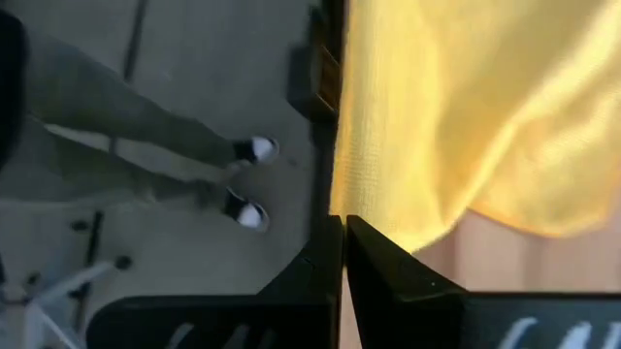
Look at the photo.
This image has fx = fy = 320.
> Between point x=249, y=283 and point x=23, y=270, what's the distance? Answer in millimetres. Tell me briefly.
The direct distance between point x=249, y=283 and point x=23, y=270 works out to 1320 millimetres.
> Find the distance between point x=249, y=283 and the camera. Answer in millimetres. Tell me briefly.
The camera sees point x=249, y=283 at a depth of 1139 millimetres.
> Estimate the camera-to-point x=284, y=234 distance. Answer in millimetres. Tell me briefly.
The estimated depth of point x=284, y=234 from the camera is 1110 millimetres.
